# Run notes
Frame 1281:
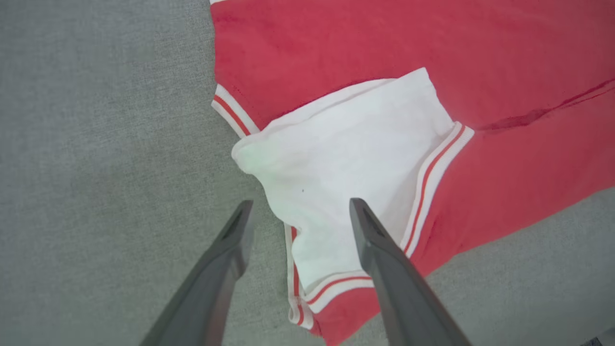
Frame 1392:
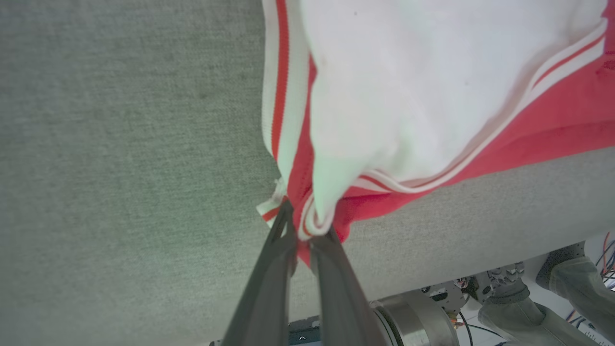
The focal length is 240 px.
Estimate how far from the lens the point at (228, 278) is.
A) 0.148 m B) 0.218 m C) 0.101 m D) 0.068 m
A)
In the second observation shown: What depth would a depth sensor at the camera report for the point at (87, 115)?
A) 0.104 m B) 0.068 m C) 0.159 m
A)
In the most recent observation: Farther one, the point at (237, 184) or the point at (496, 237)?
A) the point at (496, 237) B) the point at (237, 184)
A)
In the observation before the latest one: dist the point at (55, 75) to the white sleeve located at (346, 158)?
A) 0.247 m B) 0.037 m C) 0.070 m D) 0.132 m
A)
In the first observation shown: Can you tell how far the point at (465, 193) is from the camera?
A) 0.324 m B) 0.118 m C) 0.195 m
C)
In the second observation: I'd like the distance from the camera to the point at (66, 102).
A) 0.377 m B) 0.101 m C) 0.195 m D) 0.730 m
B)
